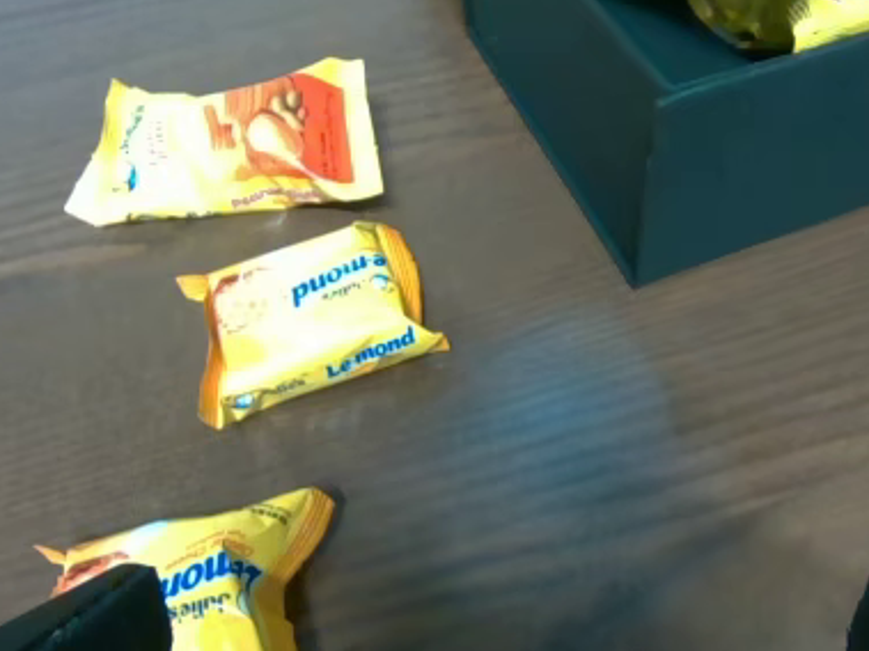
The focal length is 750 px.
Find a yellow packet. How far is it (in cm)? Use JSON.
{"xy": [310, 308], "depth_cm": 23.9}
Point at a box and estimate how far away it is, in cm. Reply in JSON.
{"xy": [714, 147], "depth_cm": 21.9}
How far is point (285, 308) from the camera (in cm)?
24.0
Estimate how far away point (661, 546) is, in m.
0.208
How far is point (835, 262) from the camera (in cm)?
26.2
